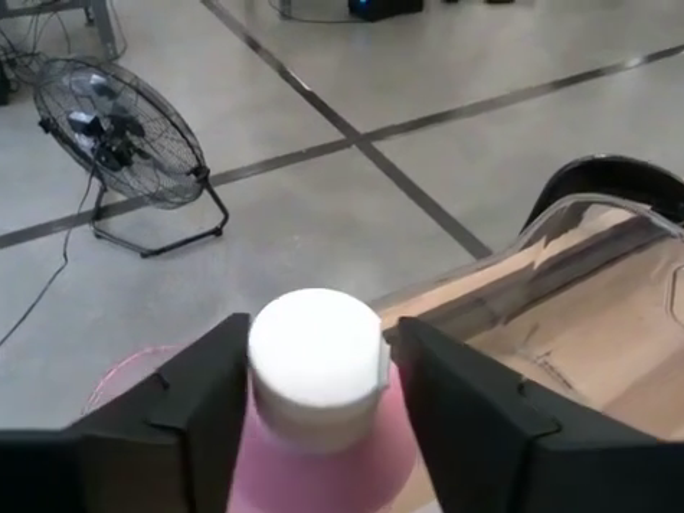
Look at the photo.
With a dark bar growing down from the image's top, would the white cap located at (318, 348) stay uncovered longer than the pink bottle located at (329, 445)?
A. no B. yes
A.
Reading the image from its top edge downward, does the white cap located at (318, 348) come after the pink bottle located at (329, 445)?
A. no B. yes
A.
